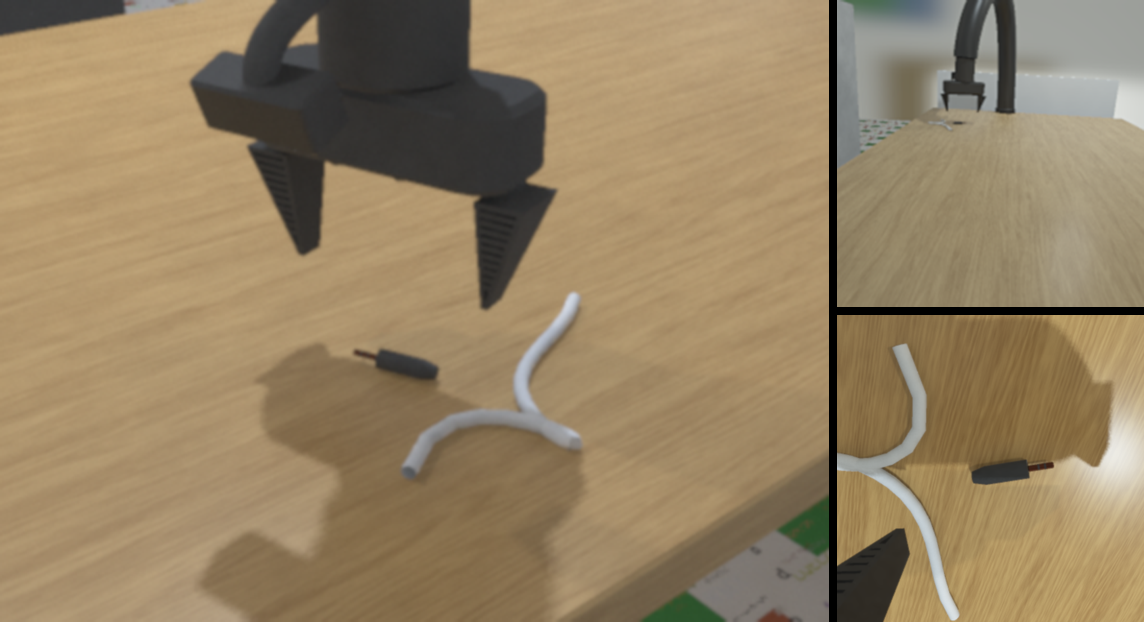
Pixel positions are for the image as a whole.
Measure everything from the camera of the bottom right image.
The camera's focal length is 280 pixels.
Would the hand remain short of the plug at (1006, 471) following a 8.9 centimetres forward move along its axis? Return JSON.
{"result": false}
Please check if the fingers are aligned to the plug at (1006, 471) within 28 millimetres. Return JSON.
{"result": true}
